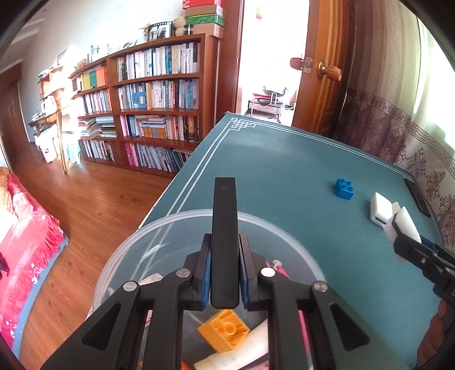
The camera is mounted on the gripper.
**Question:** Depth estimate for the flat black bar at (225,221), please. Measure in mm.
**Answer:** Roughly 109 mm from the viewpoint.

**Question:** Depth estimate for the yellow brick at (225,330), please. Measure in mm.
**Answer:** Roughly 107 mm from the viewpoint.

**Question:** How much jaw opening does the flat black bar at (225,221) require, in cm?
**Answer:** Close to 1.6 cm.

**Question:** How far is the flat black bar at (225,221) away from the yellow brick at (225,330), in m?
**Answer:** Looks like 0.090 m.

